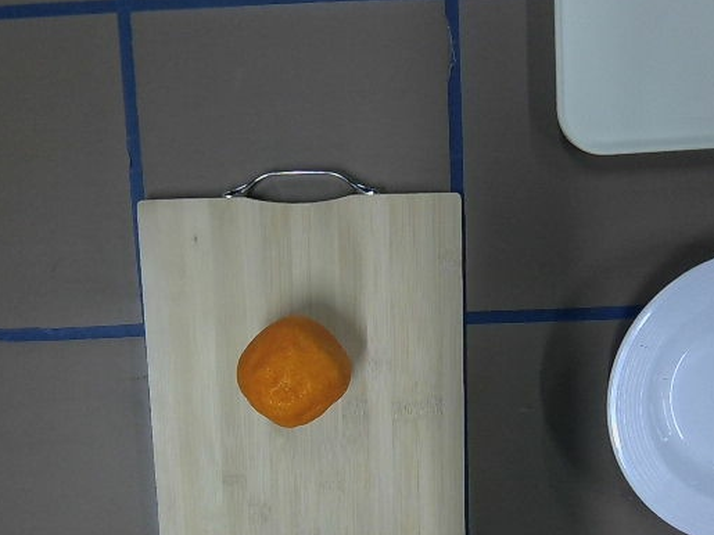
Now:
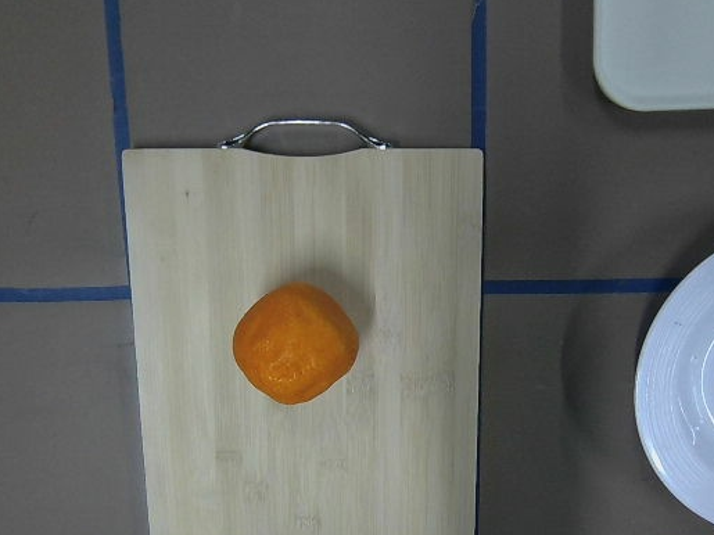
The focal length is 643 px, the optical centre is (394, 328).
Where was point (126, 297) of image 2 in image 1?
[140, 334]
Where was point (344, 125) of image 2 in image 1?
[336, 174]
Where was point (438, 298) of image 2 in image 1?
[425, 328]
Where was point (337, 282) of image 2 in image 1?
[332, 315]
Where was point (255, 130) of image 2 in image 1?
[256, 181]
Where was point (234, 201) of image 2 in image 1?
[238, 245]
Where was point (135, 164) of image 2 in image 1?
[149, 213]
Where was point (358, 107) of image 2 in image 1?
[348, 159]
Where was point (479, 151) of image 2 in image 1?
[457, 195]
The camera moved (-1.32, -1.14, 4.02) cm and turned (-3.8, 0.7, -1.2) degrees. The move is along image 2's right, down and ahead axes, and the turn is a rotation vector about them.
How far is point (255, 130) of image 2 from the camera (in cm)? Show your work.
Match in image 1: (256, 181)
Lens distortion: small
With the camera's turn undone = (256, 181) rotated by (3.8, -0.7, 1.2) degrees = (249, 132)
Parallax in x = 249 − 255 = -6 px, too small to triangulate
Depth by eye ≈ 43.5 cm
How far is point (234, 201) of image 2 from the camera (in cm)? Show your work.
Match in image 1: (238, 245)
Lens distortion: small
With the camera's turn undone = (238, 245) rotated by (3.8, -0.7, 1.2) degrees = (230, 197)
Parallax in x = 230 − 234 = -4 px, too small to triangulate
Depth by eye ≈ 43.7 cm
